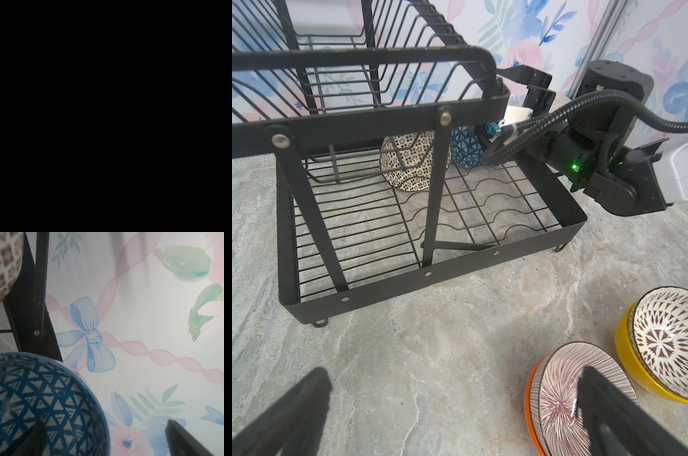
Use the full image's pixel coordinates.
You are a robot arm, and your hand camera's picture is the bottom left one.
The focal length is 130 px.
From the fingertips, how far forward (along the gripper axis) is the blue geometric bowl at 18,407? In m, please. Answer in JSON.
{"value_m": 0.033}

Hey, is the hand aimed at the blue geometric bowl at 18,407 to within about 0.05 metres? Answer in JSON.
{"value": false}

